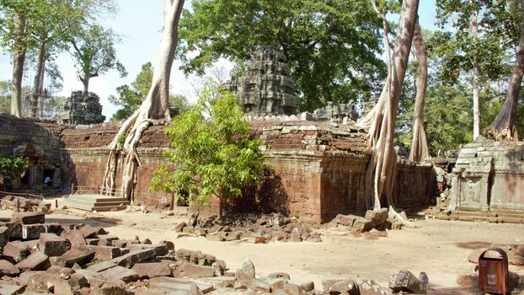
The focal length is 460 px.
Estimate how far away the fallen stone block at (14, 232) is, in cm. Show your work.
Opposite edges: (13, 222), (13, 240)
Physical size ≈ 28.7 cm
Size in pixels = 240 − 222 = 18 px
Depth = focal length × physical size / size in pixels = 460 × 28.7 / 18 = 733.4 cm
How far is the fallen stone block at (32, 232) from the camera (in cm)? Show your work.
Opposite edges: (21, 231), (46, 229)
Physical size ≈ 39.8 cm
Size in pixels = √((46 − 21)² + (231 − 229)²) = 25 px
Depth = focal length × physical size / size in pixels = 460 × 39.8 / 25 = 732.3 cm
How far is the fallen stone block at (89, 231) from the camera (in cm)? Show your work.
Opposite edges: (79, 229), (96, 229)
Physical size ≈ 29.7 cm
Size in pixels = 96 − 79 = 17 px
Depth = focal length × physical size / size in pixels = 460 × 29.7 / 17 = 803.6 cm
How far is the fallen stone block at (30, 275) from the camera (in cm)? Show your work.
Opposite edges: (21, 284), (42, 270)
Physical size ≈ 32.6 cm
Size in pixels = √((42 − 21)² + (284 − 270)²) = 25 px
Depth = focal length × physical size / size in pixels = 460 × 32.6 / 25 = 599.8 cm
